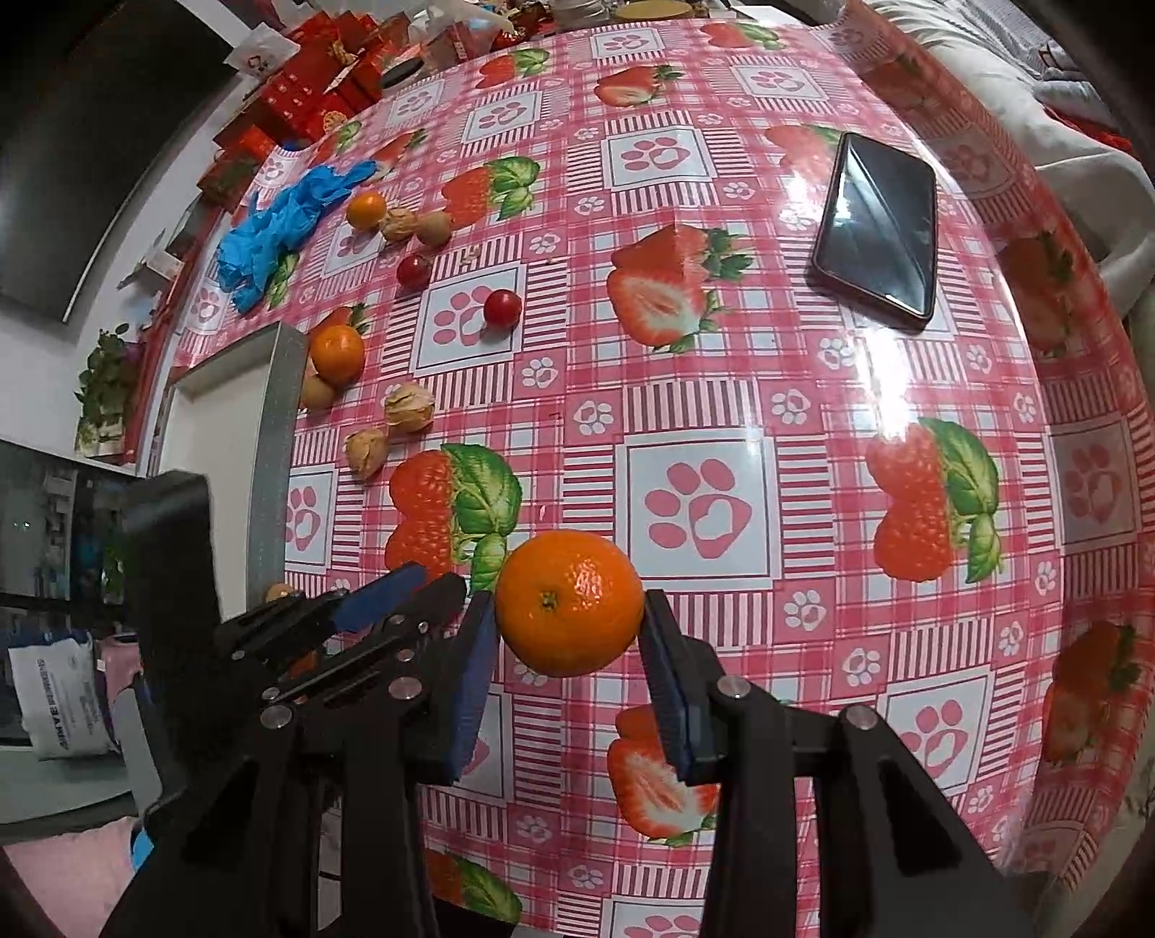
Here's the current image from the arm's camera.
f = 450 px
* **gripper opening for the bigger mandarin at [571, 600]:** 37 mm
